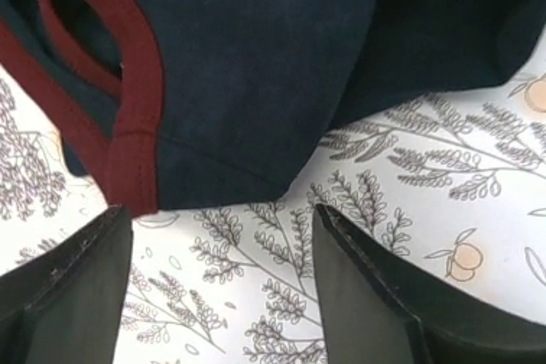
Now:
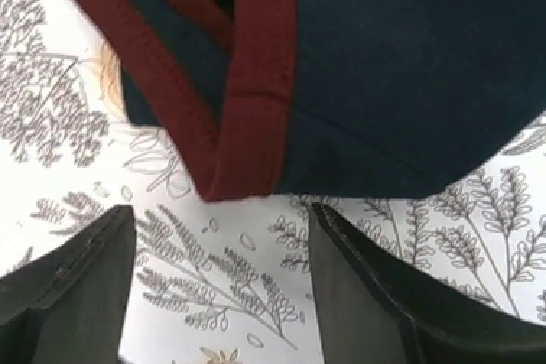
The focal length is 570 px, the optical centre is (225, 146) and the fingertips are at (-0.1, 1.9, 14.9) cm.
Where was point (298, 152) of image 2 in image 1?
[166, 174]
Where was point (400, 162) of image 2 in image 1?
[247, 172]
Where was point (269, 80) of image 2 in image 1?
[142, 121]
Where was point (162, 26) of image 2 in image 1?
[80, 96]
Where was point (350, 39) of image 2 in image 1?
[198, 83]
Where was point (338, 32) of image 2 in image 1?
[190, 79]
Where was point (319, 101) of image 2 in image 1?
[178, 132]
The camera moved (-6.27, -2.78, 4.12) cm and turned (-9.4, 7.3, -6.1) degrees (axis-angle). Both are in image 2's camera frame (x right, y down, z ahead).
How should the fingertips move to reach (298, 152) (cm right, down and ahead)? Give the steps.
Same point in image 1: (166, 174)
Lens distortion: small
Without the rotation = (166, 174) rotated by (9.4, -7.3, 6.1) degrees = (93, 69)
Shift in x = 93 − 298 = -205 px
Pixels from centre = 93 − 225 = -132 px
Depth = (focal length × move right − pixels from centre × move ahead) ÷ shift = (570 × (-6.27) − (-132) × 4.12) ÷ (-205) = (-3573.9 − (-543.84)) ÷ (-205) = -3030.06 ÷ (-205) = 14.8 cm
Right of the camera = (x − centre x) × depth ÷ focal length = (298 − 225) × 14.8 ÷ 570 = 1.9 cm
Down from the camera = (y − centre y) × depth ÷ focal length = (152 − 146) × 14.8 ÷ 570 = 0.2 cm
Offset = (right, down, depth) − fingertips = (1.9, 0.2, 14.8) − (-0.1, 1.9, 14.9) = (2.0, -1.7, -0.1) cm
Would the fingertips close on that exact spot? maybe
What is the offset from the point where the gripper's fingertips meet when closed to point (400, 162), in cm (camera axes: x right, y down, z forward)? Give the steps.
Same point in image 1: (247, 172)
Lens distortion: small
Without the rotation = (247, 172) rotated by (9.4, -7.3, 6.1) degrees = (176, 76)
Shift in x = 176 − 400 = -224 px
Pixels from centre = 176 − 225 = -49 px
Depth = (focal length × move right − pixels from centre × move ahead) ÷ shift = (570 × (-6.27) − (-49) × 4.12) ÷ (-224) = (-3573.9 − (-201.88)) ÷ (-224) = -3372.02 ÷ (-224) = 15.1 cm
Right of the camera = (x − centre x) × depth ÷ focal length = (400 − 225) × 15.1 ÷ 570 = 4.6 cm
Down from the camera = (y − centre y) × depth ÷ focal length = (162 − 146) × 15.1 ÷ 570 = 0.4 cm
Offset = (right, down, depth) − fingertips = (4.6, 0.4, 15.1) − (-0.1, 1.9, 14.9) = (4.7, -1.5, 0.2) cm
Would the fingertips close on that exact spot? maybe
